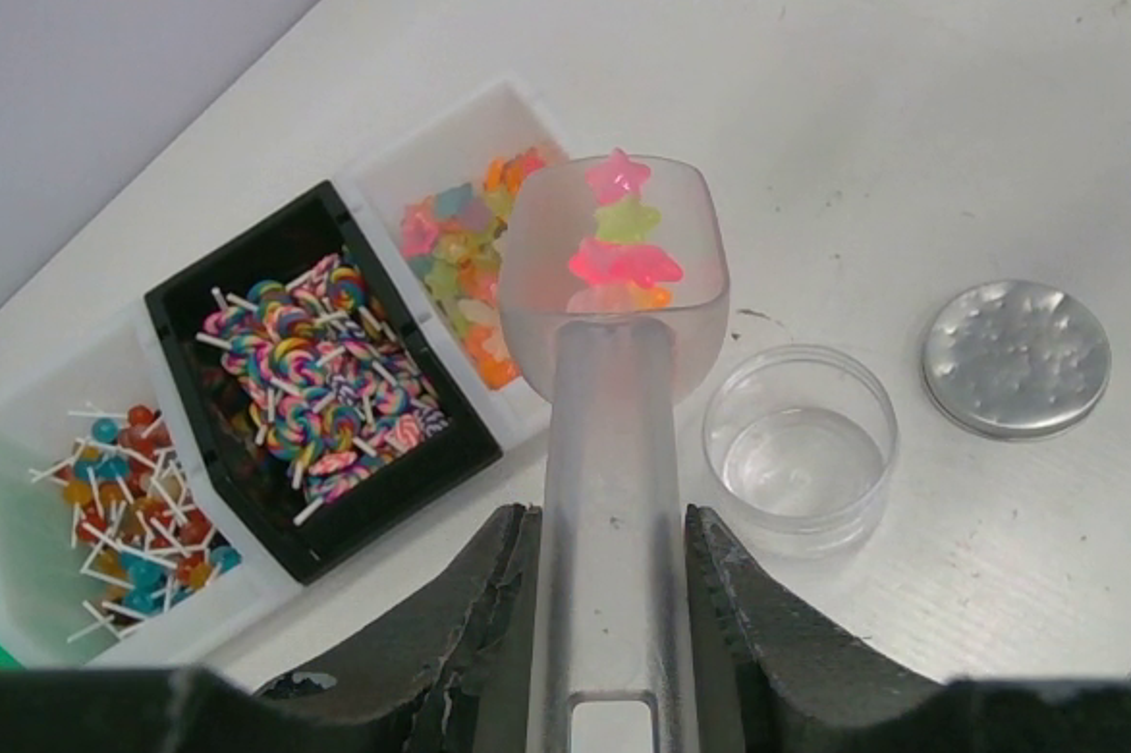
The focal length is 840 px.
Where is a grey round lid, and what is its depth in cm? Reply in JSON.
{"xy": [1016, 352], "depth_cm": 40.1}
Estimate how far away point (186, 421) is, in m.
0.409
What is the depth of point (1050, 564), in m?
0.367
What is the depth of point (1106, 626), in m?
0.351
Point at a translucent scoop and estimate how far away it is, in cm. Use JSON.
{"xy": [612, 230], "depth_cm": 17.8}
